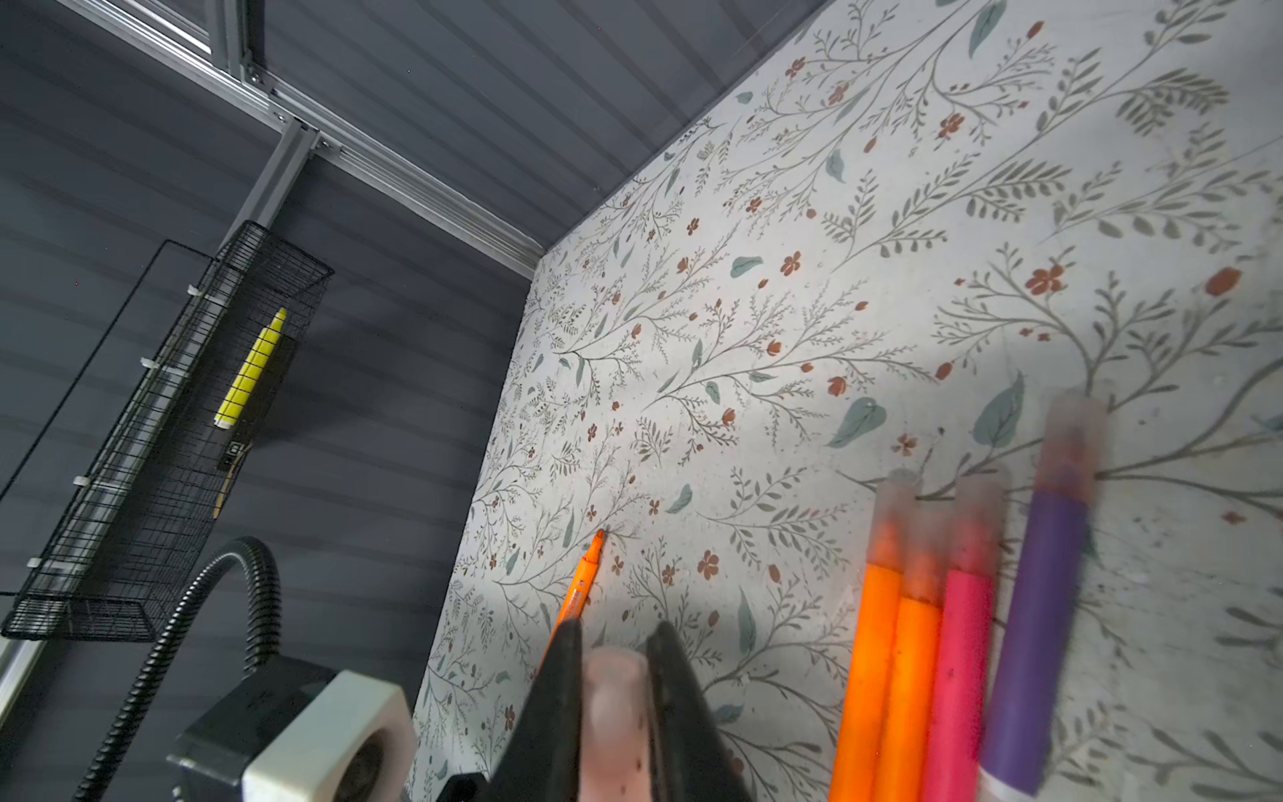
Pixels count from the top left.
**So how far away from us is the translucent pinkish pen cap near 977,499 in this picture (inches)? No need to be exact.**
7 inches.

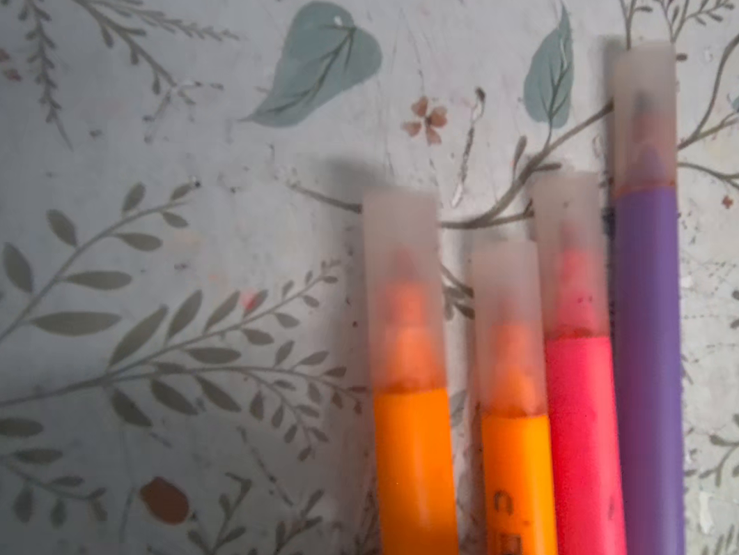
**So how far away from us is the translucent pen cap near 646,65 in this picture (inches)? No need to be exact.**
5 inches.

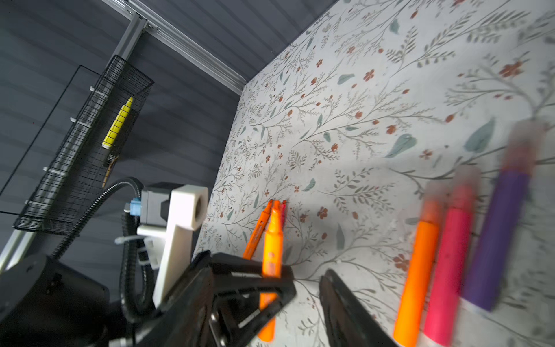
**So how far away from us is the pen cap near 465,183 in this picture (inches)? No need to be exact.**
6 inches.

